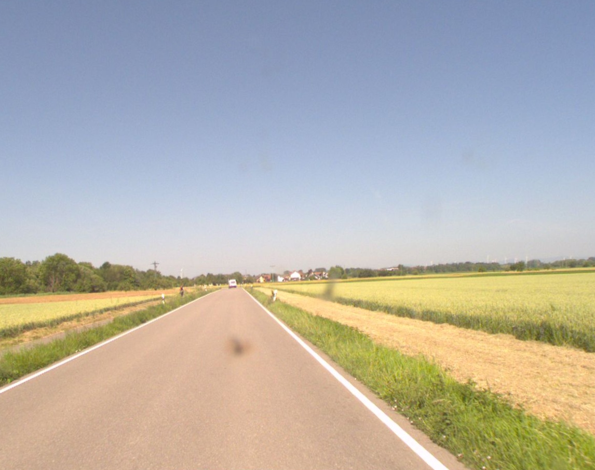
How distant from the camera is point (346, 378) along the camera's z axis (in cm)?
797

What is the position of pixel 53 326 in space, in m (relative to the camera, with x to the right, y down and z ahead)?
(-12.53, 4.55, 23.93)

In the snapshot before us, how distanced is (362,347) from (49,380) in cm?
567

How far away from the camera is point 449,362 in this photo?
426 inches

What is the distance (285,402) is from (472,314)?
1391 cm

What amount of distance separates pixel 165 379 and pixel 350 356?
3406mm

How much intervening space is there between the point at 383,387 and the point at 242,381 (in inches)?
84.1

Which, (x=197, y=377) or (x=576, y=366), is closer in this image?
(x=197, y=377)

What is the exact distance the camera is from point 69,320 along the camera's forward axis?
26.2m

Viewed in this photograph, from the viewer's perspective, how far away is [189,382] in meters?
7.44

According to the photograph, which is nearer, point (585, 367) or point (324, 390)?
point (324, 390)

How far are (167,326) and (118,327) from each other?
1860 mm

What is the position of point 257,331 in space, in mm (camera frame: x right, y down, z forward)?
(-1325, 2942, 15269)

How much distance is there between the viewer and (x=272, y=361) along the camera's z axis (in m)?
9.53

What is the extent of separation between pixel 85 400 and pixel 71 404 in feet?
0.87

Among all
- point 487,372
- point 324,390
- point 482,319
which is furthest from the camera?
point 482,319

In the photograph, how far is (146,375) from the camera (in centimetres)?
816

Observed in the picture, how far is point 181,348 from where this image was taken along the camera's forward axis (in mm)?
11459

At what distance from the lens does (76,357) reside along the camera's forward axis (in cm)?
1097

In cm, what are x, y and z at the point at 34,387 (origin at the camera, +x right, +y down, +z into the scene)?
(-435, 246, 757)

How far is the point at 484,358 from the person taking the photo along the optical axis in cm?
1172

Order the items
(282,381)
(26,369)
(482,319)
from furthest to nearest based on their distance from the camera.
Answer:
(482,319), (26,369), (282,381)

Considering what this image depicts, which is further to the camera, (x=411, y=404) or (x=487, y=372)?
(x=487, y=372)
